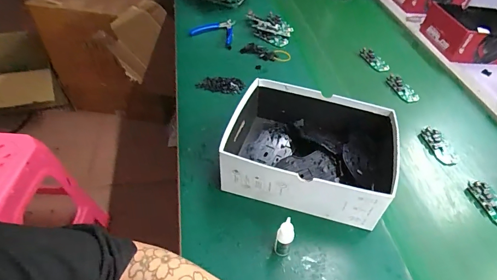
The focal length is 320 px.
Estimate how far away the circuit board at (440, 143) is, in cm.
62.3
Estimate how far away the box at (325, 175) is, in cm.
50.1
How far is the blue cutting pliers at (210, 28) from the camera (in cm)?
80.6
